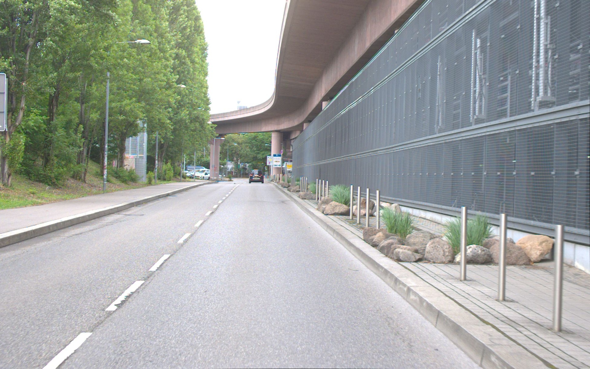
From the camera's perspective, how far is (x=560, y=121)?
1661 centimetres

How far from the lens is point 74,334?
980 cm

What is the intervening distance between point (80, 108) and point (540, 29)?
46.6m

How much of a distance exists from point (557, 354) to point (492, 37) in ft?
48.2

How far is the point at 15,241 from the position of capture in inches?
806

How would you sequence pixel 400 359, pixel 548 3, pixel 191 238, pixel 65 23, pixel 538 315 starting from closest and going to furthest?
pixel 400 359, pixel 538 315, pixel 548 3, pixel 191 238, pixel 65 23

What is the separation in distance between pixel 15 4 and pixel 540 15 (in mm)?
26352

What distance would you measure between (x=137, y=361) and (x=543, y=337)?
338 centimetres

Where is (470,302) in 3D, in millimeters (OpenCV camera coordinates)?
(1867, 1266, 11057)

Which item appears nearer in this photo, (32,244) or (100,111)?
(32,244)

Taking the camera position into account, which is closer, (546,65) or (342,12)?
(546,65)

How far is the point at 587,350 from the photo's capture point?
8318mm

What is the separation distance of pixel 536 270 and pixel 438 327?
5.06 metres

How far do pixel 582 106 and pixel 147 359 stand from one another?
31.0 feet

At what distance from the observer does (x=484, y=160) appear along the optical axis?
22.4 m

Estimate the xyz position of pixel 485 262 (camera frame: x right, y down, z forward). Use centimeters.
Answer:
(275, 116, 1510)

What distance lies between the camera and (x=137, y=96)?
6379 cm

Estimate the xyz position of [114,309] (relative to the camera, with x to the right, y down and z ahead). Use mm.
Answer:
(-1951, 1400, 11494)

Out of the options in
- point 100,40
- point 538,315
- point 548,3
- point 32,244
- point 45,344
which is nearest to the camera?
point 45,344

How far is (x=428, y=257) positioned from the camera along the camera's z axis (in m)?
15.8

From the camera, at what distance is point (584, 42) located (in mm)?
15383

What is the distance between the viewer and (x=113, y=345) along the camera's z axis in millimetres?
9300

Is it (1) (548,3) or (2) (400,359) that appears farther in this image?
(1) (548,3)
